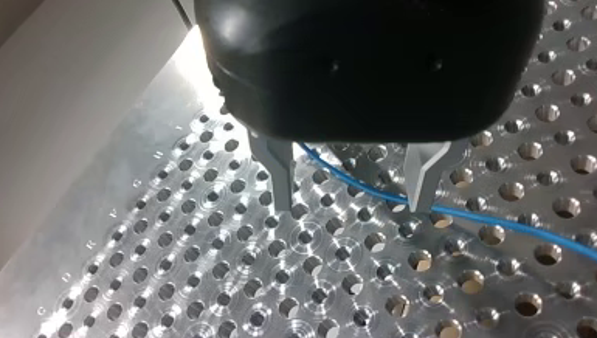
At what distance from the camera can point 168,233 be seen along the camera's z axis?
239 millimetres

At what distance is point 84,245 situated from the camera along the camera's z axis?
10.14 inches

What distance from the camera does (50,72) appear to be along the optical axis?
6.006 feet

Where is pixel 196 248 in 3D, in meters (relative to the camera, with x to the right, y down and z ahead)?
(-0.049, 0.038, 0.228)

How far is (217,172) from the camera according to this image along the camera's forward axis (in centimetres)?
24.9

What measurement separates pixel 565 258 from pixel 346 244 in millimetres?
81

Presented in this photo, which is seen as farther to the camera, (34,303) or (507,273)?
(34,303)

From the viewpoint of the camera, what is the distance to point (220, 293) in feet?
0.684

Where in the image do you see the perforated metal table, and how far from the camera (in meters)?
(216, 295), 0.209 meters

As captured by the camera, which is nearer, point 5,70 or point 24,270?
point 24,270

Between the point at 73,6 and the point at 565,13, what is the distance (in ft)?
7.254

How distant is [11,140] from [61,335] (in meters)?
1.703

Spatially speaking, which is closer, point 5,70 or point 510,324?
point 510,324

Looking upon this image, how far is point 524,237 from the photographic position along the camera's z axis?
0.559 feet

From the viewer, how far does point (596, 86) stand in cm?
19.2

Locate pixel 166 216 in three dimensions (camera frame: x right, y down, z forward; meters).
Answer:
(-0.068, 0.025, 0.246)

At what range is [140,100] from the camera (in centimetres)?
30.9

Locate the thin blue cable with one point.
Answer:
[526,231]
